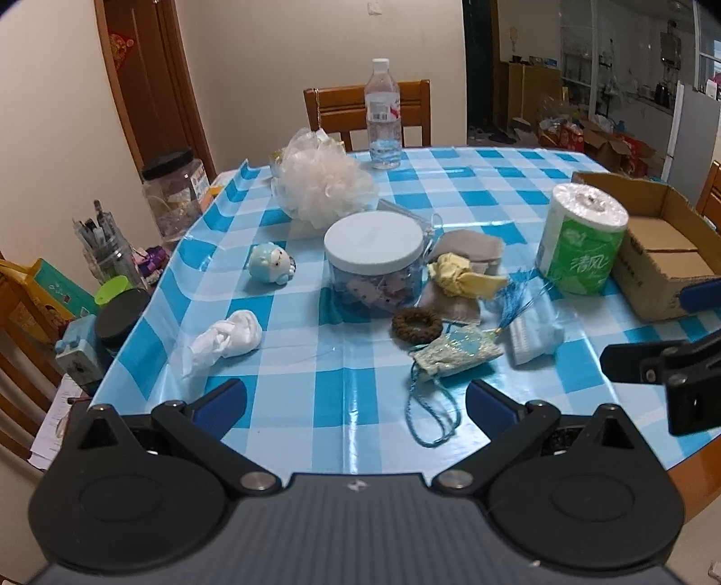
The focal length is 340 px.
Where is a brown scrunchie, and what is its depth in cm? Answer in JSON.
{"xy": [417, 324], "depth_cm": 32.4}
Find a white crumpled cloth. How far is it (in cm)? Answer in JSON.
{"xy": [228, 338], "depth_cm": 30.6}
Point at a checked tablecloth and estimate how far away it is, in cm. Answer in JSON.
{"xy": [343, 387], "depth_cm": 28.5}
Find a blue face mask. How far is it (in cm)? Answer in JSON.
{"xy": [534, 338], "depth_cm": 27.1}
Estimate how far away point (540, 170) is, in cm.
59.7
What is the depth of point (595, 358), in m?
0.269
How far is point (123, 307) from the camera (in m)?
0.276
